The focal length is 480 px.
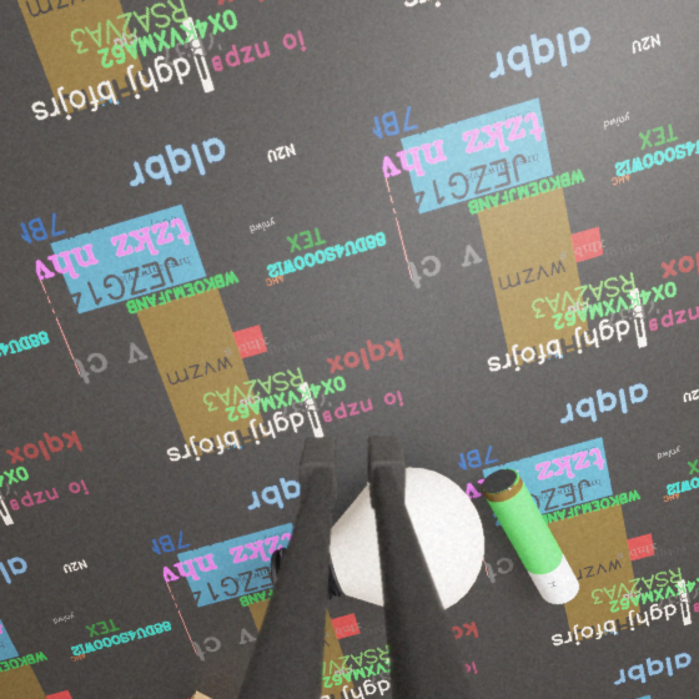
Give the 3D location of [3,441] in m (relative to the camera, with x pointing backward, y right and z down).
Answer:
(-0.216, -0.157, 0.042)

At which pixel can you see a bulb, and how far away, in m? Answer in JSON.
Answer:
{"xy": [437, 532], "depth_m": 0.175}

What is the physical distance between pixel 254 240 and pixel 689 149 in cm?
18.6

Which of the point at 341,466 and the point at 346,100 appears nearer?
the point at 346,100

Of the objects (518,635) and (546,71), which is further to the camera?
(518,635)

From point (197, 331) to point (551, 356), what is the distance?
158 mm

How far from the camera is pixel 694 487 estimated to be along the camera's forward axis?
0.230m

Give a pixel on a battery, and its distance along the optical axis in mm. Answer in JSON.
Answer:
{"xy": [529, 536], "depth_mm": 213}

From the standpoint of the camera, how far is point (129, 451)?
21.9 cm

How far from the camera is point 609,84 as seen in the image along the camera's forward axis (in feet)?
0.633

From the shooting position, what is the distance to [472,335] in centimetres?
21.2

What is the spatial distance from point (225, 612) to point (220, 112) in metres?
0.230

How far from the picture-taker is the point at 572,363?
0.216 m

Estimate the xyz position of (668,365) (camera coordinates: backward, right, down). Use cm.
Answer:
(-21.8, 14.5, 0.7)

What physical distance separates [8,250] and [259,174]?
0.110 meters

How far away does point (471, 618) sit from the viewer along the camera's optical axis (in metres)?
0.242

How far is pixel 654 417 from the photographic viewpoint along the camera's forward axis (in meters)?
0.223

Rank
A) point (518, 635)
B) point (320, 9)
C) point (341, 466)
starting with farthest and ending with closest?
point (518, 635)
point (341, 466)
point (320, 9)

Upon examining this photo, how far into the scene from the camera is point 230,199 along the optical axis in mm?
198
